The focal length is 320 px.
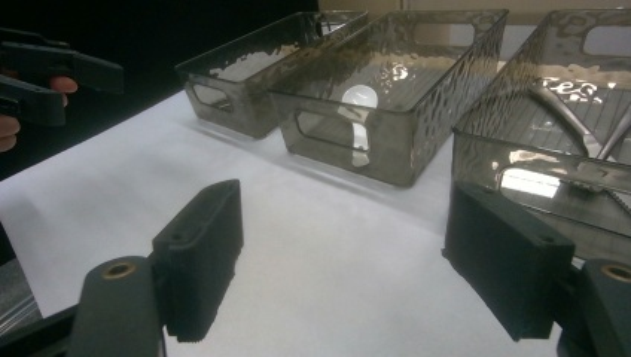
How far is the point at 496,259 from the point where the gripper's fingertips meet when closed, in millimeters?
51

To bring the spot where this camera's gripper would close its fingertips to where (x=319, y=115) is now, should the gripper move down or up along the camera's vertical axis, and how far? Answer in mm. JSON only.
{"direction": "up", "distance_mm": 64}

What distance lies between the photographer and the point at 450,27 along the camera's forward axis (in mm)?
424

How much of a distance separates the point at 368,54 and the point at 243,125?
19.8 cm

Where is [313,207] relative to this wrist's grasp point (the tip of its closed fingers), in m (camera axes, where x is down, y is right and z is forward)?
(0.019, -0.010, 0.179)

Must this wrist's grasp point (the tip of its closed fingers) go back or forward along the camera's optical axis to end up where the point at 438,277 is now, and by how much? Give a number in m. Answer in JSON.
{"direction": "forward", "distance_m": 0.105}

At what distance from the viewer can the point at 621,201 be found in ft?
0.74

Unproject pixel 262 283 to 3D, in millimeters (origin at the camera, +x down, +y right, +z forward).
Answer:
(78, -39, 240)

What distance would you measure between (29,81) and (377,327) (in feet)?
1.09

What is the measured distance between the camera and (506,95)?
0.29m

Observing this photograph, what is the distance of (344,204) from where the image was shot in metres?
0.29

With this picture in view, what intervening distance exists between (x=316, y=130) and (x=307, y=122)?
1.1cm

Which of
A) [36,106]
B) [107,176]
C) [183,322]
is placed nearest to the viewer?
[183,322]

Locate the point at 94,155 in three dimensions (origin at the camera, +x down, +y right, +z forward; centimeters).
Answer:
(-3.3, -30.9, 45.1)

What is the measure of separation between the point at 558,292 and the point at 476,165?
16.3cm

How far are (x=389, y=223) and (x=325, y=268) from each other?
0.06 metres

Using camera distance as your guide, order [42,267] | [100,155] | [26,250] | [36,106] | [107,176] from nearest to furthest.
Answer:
1. [36,106]
2. [42,267]
3. [26,250]
4. [107,176]
5. [100,155]

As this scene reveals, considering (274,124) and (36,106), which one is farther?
(274,124)

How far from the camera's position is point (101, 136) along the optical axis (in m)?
0.49

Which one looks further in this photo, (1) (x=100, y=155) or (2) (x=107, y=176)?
(1) (x=100, y=155)

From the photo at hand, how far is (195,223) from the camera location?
72 mm

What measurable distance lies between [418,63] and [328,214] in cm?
31.1

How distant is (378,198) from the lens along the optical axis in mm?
284

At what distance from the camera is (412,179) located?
28.2 cm

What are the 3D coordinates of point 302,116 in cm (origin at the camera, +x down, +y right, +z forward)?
(-5.9, -1.2, 30.9)

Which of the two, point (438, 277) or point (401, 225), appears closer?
point (438, 277)

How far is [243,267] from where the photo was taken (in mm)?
255
